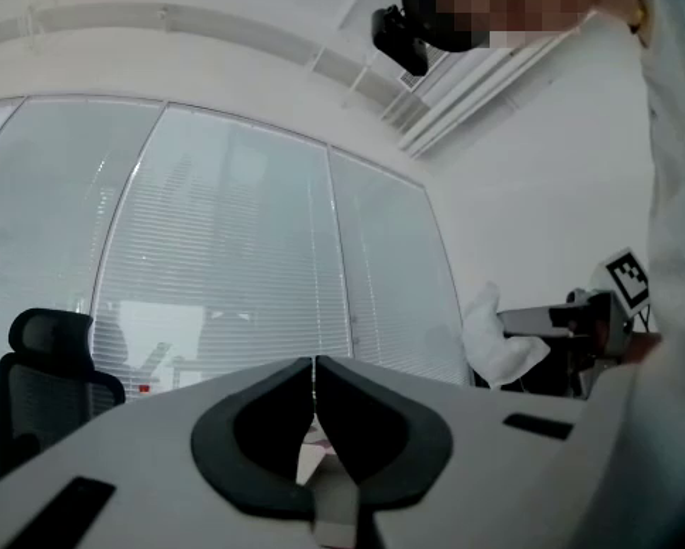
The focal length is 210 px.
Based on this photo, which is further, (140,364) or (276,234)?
(276,234)

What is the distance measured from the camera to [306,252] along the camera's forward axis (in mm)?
1040

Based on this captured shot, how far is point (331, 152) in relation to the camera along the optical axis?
138.7 centimetres

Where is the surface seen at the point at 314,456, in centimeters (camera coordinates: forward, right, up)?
(42.7, -5.3, -43.7)

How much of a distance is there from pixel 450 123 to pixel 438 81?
1.431 feet

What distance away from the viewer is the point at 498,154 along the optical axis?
5.355ft

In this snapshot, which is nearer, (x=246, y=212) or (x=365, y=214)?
(x=246, y=212)

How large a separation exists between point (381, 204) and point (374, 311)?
2.601 feet

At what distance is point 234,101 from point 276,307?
1358 millimetres

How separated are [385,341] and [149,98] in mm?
1988

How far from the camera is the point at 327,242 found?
44.61 inches

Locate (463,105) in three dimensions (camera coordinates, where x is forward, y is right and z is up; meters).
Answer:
(1.520, 1.169, 1.516)

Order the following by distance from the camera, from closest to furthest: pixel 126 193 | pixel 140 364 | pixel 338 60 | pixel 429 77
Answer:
pixel 140 364 < pixel 126 193 < pixel 429 77 < pixel 338 60

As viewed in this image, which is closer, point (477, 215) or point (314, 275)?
point (314, 275)

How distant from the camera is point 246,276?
0.84 metres

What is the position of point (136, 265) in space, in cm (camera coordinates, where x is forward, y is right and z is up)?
(58.9, -77.1, 2.1)

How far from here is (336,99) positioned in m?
1.67

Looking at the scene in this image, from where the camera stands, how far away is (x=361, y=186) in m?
1.44

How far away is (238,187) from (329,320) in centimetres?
79.2

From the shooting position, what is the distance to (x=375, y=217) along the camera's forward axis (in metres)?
1.42

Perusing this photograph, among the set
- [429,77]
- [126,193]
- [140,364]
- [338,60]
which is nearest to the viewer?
[140,364]

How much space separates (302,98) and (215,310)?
1747 mm

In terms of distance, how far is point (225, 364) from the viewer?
703mm
